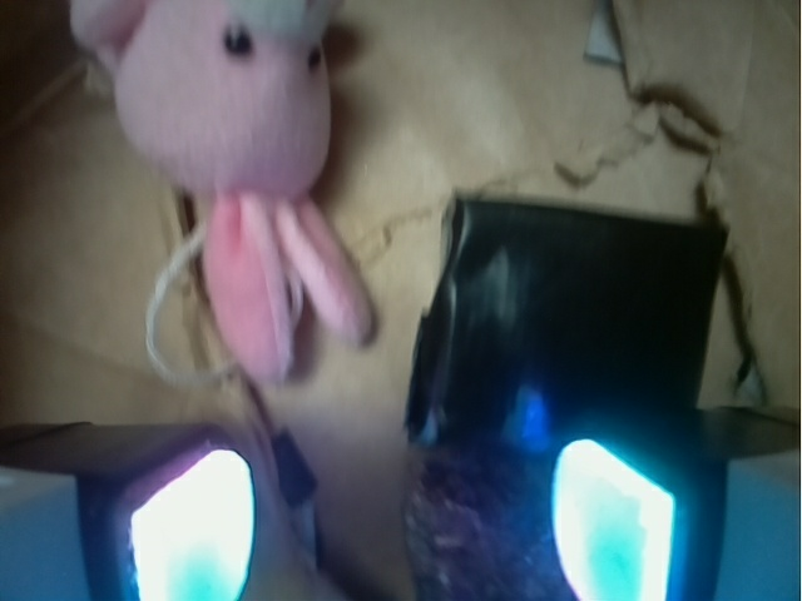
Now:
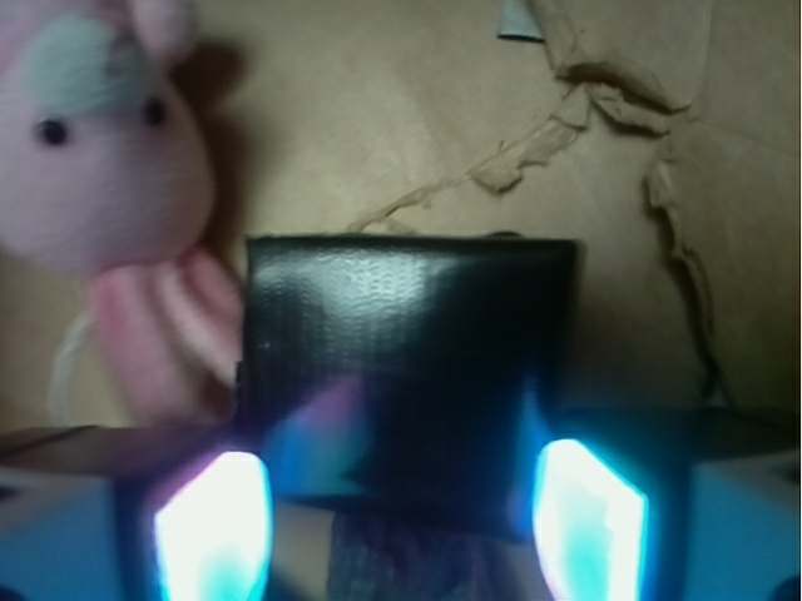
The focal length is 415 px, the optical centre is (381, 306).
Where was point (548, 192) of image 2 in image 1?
[619, 187]
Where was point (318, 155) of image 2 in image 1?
[421, 132]
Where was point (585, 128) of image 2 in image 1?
[652, 139]
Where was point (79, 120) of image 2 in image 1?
[264, 37]
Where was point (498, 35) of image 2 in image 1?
[584, 55]
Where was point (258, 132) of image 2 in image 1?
[367, 104]
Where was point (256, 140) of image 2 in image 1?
[364, 111]
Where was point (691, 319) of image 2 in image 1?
[730, 307]
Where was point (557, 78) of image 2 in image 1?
[630, 96]
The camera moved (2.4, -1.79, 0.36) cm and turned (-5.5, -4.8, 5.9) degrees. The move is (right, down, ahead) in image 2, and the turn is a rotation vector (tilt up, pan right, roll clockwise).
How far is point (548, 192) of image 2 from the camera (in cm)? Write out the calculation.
In image 1: (619, 187)
Lens distortion: too large to triangulate
Depth by eye ≈ 7.5 cm
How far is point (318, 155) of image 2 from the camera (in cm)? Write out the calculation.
In image 1: (421, 132)
Lens distortion: small
Without the rotation = (421, 132) rotated by (5.5, 4.8, -5.9) degrees = (438, 76)
Shift in x = 438 − 318 = 120 px
Pixels from centre = 438 − 381 = 57 px
Depth = (focal length × move right − pixels from centre × move ahead) / shift = (415 × 2.4 − 57 × 0.36) / 120 = (996 − 20.52) / 120 = 975.48 / 120 = 8.1 cm
